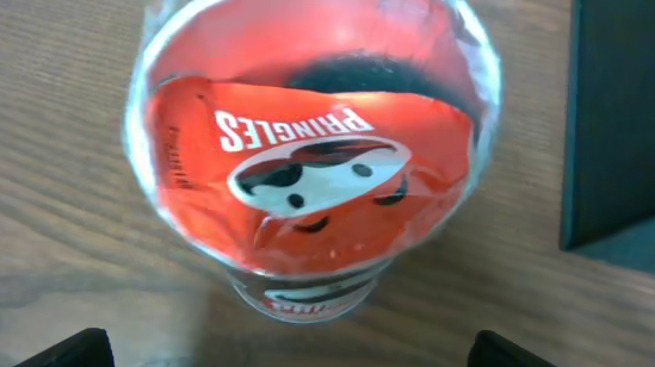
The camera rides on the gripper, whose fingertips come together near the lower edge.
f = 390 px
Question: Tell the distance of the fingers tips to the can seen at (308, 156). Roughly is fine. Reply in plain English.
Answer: Right now, the can seen at (308, 156) is 2 in from the gripper tips.

